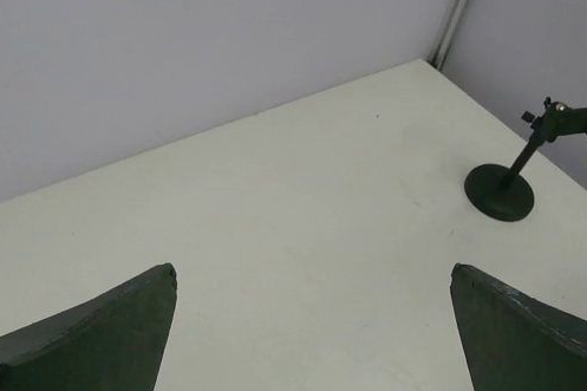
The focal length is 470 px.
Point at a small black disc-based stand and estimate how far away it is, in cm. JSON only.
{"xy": [497, 190], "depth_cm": 72.5}
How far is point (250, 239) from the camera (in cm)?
62.5
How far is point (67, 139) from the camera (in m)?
0.60
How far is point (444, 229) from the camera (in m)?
0.68
